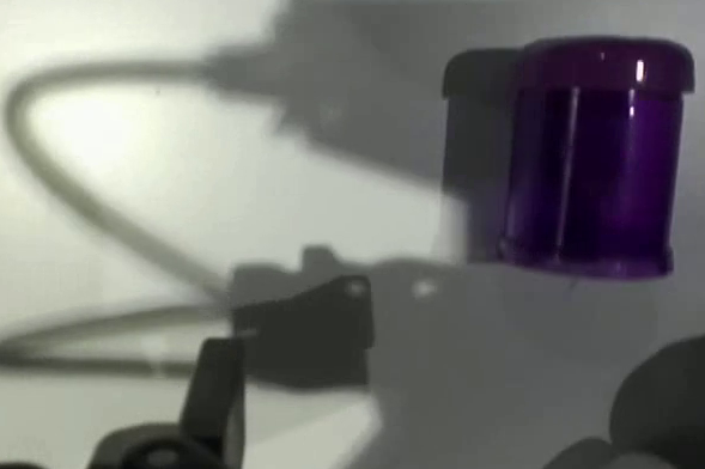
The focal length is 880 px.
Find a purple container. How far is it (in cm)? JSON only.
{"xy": [603, 86], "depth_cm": 21.9}
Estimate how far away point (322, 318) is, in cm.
26.4
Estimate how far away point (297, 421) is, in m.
0.268
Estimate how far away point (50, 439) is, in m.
0.264
